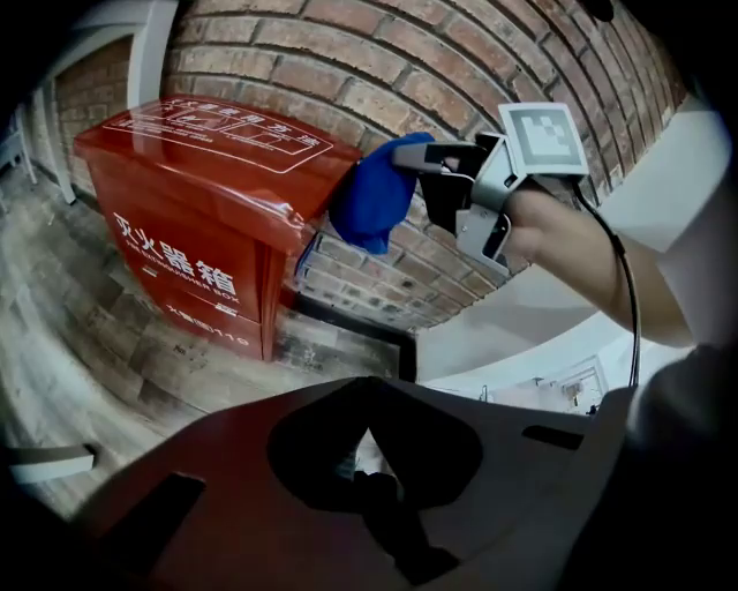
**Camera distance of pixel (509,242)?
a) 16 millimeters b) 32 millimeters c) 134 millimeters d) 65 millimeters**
c) 134 millimeters

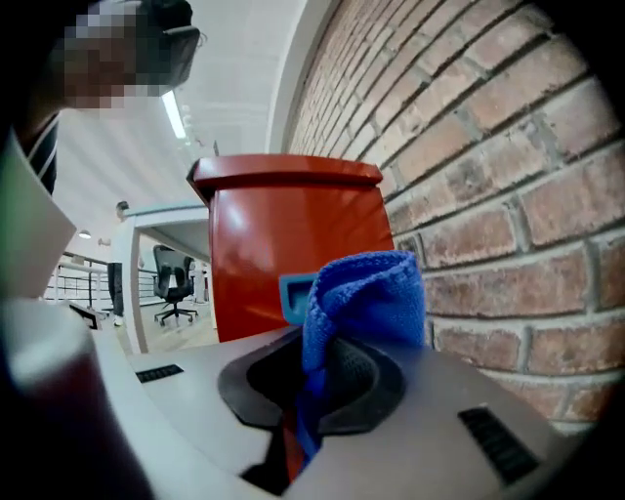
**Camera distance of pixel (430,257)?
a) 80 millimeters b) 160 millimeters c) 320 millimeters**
b) 160 millimeters

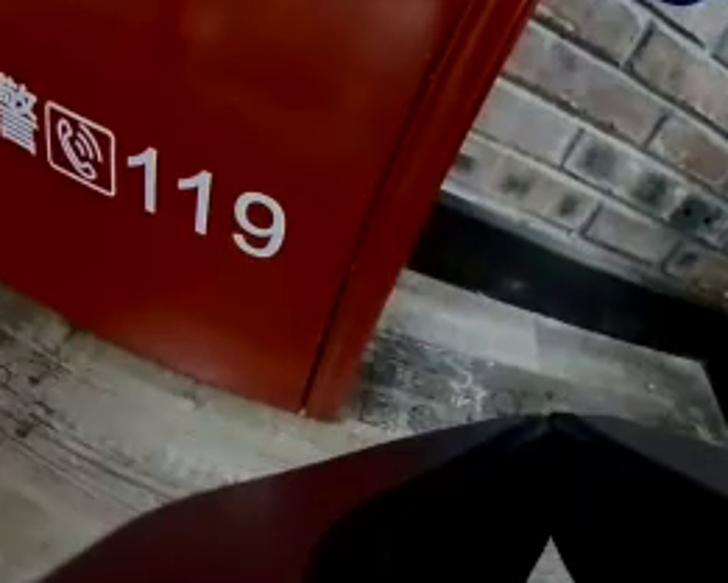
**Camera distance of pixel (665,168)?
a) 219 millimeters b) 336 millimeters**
b) 336 millimeters

